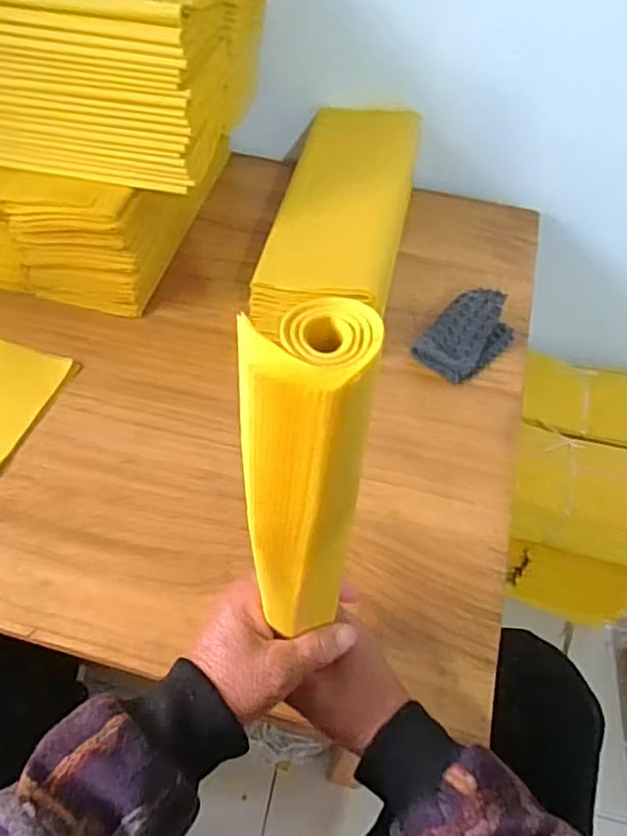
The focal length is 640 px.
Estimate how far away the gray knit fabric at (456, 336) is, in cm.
64.7
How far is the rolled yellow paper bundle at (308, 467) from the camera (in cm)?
28.5
